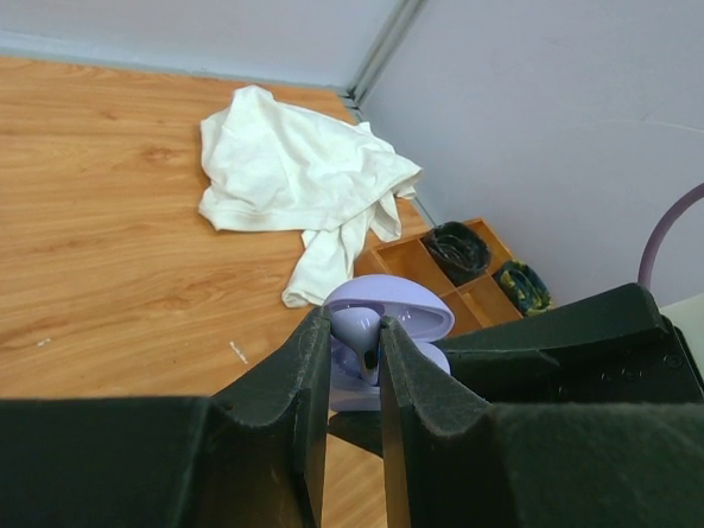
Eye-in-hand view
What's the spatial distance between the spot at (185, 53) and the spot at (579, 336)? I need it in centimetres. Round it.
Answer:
67 cm.
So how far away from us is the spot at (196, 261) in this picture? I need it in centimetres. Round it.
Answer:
47 cm.
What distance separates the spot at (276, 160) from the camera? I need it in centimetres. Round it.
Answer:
57 cm.
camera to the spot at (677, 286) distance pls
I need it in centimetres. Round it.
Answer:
57 cm.
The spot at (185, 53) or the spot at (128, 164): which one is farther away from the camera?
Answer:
The spot at (185, 53).
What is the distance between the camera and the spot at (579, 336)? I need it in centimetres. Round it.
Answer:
17 cm.
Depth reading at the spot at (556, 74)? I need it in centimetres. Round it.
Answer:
63 cm.
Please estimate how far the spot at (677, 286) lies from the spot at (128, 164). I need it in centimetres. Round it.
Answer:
67 cm.
